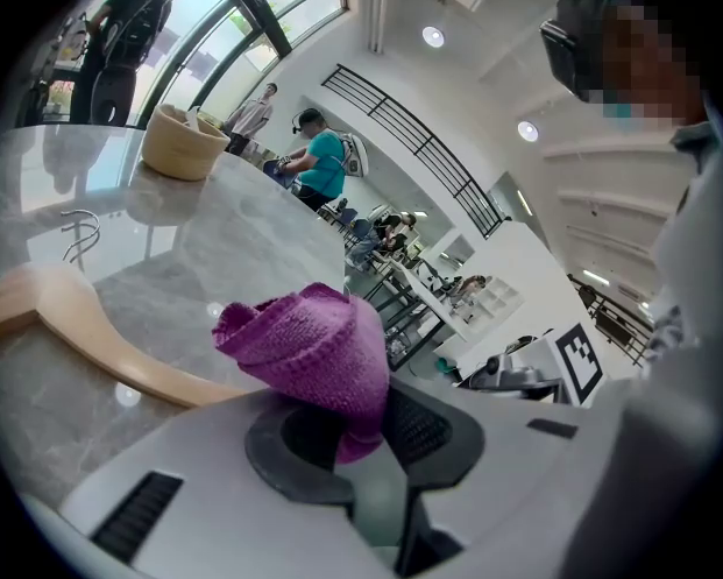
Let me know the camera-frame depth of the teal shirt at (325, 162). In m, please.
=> 1.263
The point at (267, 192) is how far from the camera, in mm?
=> 474
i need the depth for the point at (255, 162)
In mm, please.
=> 3063
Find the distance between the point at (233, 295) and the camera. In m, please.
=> 0.154
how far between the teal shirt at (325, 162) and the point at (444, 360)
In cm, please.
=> 389.3
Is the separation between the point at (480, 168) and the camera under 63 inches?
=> No
